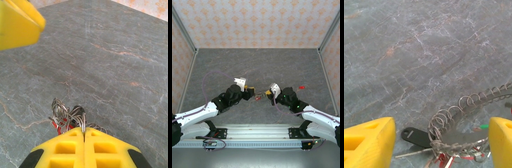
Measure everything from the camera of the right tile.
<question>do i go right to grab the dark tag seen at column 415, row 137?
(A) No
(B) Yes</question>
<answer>(A) No</answer>
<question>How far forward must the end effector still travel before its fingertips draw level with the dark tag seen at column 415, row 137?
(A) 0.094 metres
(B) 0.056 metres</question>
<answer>(A) 0.094 metres</answer>
